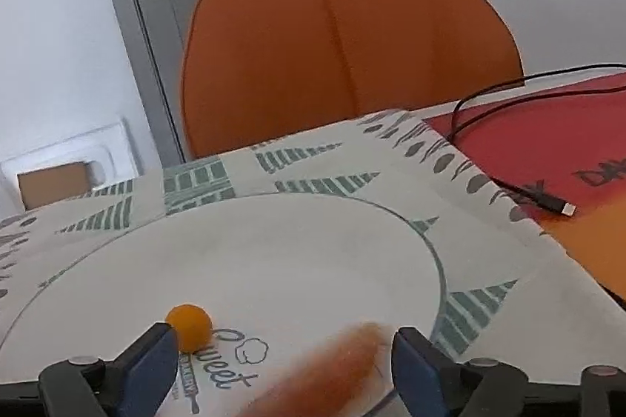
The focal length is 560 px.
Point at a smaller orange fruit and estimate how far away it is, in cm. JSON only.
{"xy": [190, 317], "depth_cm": 25.5}
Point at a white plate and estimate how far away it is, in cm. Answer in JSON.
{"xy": [281, 270], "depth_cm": 28.8}
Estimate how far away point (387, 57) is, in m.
0.760
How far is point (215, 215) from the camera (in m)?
0.318
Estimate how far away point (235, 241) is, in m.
0.308
